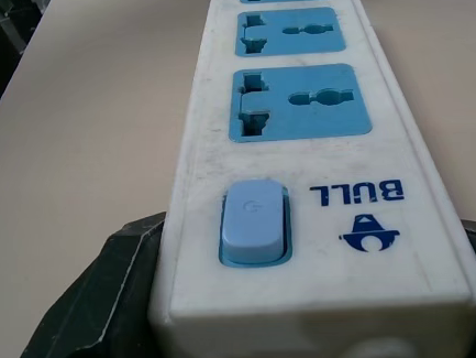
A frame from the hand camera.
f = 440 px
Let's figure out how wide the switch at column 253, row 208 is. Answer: About 1.0cm
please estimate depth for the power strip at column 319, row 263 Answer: About 7.0cm
